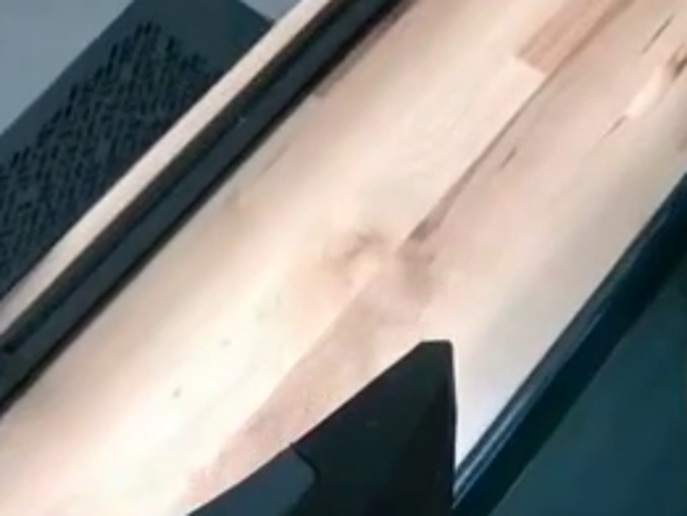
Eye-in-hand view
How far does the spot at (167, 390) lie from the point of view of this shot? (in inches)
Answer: 16.8 inches.
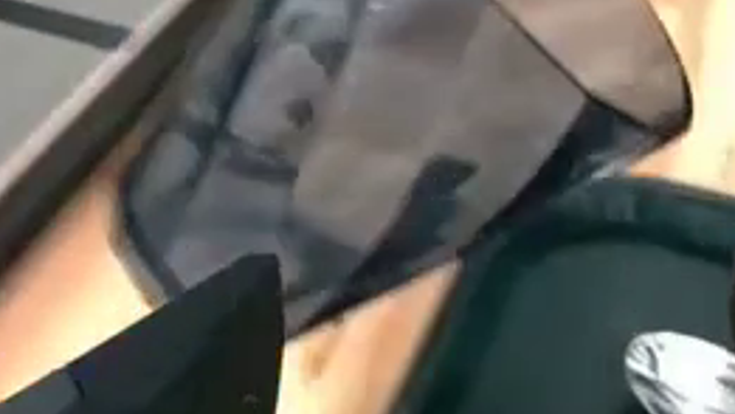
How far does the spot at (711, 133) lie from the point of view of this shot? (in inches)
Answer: 16.3 inches.
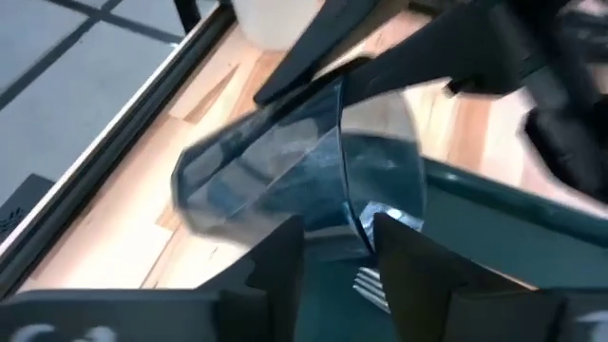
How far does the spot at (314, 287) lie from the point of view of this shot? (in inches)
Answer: 10.3 inches.
